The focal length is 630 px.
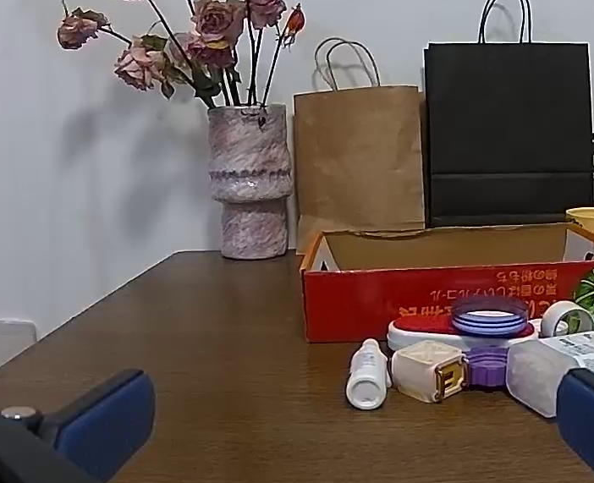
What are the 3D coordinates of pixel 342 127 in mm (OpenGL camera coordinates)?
(72, 183, -1004)

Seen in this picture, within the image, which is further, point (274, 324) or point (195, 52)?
point (195, 52)

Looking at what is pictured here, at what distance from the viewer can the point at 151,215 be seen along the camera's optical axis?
1.143 m

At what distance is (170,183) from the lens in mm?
1126

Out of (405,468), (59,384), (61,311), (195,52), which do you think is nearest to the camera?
(405,468)

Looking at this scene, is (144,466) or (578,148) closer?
(144,466)

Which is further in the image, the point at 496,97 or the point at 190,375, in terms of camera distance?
the point at 496,97

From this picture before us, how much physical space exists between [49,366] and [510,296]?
444mm

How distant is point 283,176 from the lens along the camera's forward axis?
1.001 meters

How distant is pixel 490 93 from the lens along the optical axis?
90.4cm

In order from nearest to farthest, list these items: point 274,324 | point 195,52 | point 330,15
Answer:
point 274,324 → point 195,52 → point 330,15

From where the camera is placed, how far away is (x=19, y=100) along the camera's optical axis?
1.146 metres

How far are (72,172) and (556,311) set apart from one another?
0.934 m

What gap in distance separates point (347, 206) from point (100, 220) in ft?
1.577

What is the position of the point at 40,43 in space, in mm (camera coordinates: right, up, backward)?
(-507, 377, -1119)

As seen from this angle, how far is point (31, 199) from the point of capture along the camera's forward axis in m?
1.178

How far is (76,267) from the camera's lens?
46.76 inches

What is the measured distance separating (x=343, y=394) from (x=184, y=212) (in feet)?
2.338

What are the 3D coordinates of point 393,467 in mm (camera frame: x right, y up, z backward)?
(57, -141, -372)

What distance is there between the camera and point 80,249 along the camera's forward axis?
117.9cm

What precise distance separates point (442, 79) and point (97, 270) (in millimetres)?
724

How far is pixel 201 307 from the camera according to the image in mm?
743

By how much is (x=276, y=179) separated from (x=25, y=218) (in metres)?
0.553
